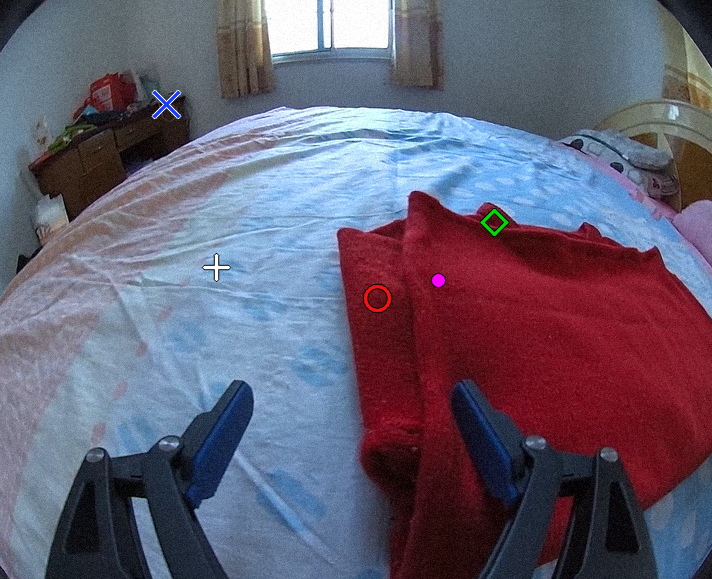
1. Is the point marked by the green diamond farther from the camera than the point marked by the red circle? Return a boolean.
true
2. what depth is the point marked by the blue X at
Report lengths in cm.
143.5
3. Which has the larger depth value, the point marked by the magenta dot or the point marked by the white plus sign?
point marked by the white plus sign
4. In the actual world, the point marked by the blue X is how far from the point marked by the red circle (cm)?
230.9
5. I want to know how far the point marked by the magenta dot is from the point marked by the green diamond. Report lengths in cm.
13.4
